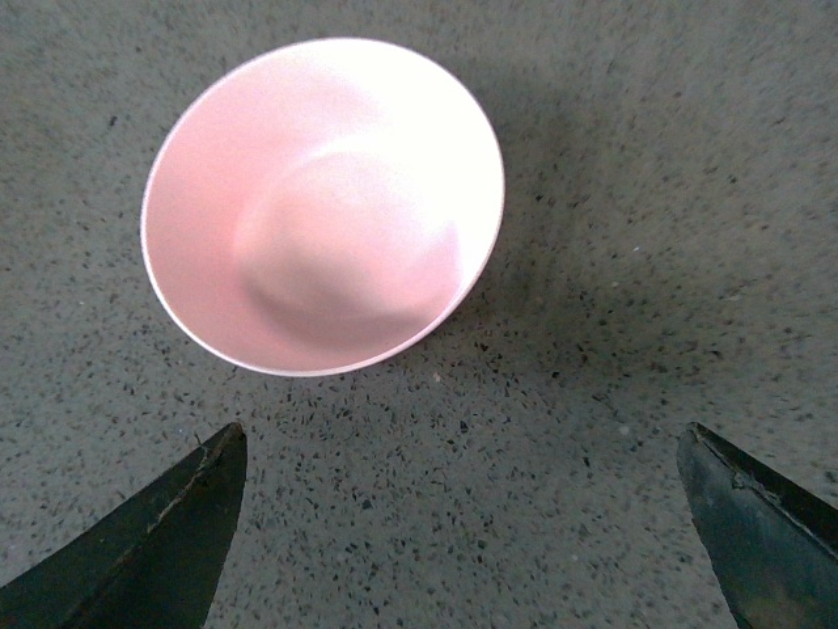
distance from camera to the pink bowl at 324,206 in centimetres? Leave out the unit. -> 21.1
